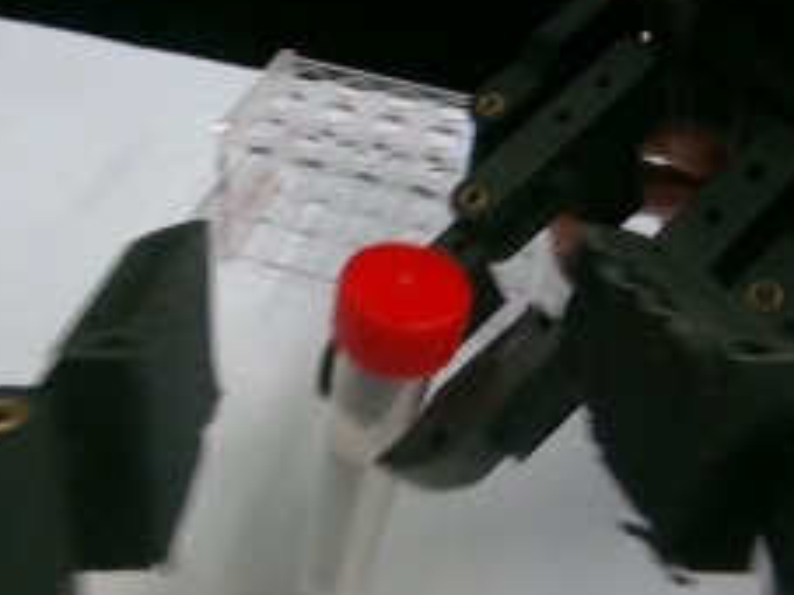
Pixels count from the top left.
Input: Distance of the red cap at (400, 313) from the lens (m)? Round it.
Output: It's 0.12 m away.
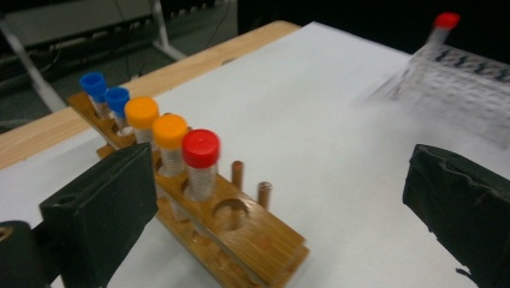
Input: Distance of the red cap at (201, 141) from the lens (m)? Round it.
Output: It's 0.14 m away.
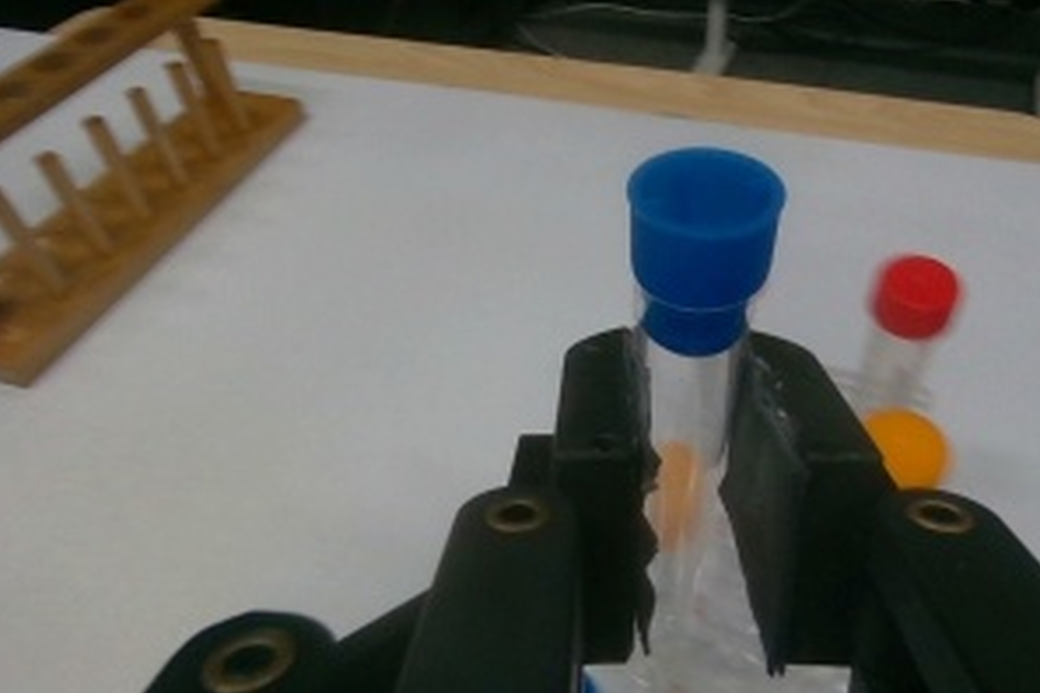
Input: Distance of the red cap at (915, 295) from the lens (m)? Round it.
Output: It's 0.19 m away.
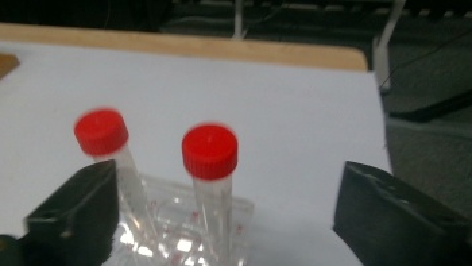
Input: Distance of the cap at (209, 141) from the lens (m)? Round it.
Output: It's 0.11 m away.
